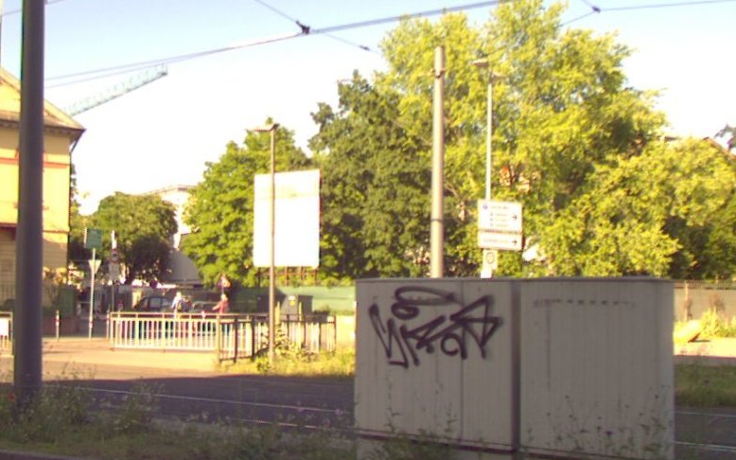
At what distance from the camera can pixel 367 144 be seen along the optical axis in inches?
2773

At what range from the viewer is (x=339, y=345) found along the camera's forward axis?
20251 mm

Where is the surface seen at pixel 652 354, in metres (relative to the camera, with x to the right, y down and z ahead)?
(1.60, 0.70, 5.79)

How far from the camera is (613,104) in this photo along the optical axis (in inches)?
2548

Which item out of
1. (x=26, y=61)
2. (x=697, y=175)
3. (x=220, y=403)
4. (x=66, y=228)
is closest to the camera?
(x=26, y=61)

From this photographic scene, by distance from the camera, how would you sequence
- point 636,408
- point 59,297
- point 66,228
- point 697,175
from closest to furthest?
point 636,408
point 59,297
point 66,228
point 697,175

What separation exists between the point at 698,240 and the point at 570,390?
80849 millimetres

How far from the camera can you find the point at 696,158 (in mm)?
60775

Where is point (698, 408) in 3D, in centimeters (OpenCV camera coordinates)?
(174, 94, 544)

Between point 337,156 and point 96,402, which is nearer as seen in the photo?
point 96,402

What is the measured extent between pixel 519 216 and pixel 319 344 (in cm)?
1271

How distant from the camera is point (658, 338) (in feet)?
19.0

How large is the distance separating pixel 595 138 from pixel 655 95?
9.63 m

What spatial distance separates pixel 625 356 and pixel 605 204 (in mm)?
58630

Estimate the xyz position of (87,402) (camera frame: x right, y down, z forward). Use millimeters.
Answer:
(-2967, 1784, 9654)

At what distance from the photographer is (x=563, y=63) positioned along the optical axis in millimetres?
62974

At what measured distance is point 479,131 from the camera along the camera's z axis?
2478 inches

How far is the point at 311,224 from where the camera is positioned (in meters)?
61.5

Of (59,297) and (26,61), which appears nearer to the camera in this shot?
(26,61)

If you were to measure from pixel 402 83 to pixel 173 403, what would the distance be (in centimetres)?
5910

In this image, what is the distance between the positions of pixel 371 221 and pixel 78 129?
27490 mm

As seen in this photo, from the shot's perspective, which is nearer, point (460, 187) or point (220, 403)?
point (220, 403)

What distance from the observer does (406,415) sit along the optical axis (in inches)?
402
